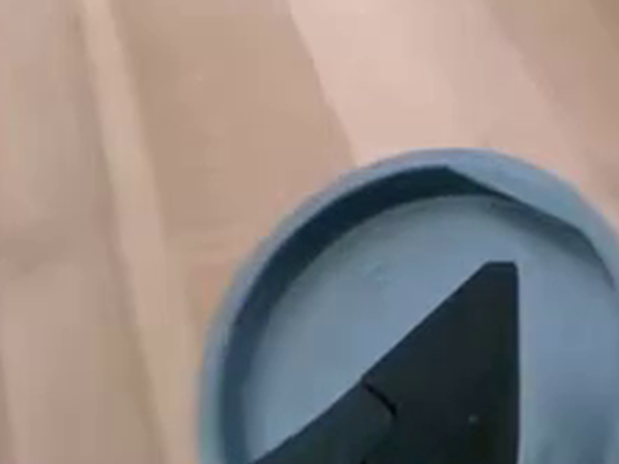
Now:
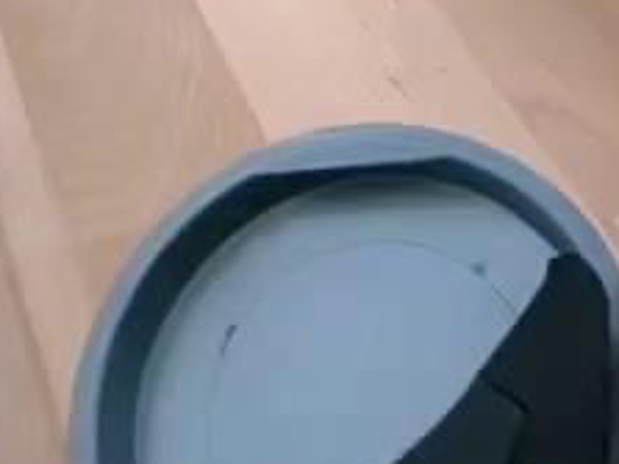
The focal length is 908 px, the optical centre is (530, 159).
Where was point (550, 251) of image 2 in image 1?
moved
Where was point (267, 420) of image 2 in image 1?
hidden
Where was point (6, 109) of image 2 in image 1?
[130, 139]
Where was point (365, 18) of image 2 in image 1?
[464, 82]
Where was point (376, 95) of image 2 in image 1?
hidden
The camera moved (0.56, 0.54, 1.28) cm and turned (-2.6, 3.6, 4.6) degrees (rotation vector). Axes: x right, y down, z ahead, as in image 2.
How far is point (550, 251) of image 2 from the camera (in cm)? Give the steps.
Match in image 1: it moved, so can't triangulate
Depth by eye ~ 11.3 cm
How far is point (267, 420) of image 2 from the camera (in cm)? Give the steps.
Match in image 1: hidden, so can't triangulate
Depth by eye ~ 11.0 cm
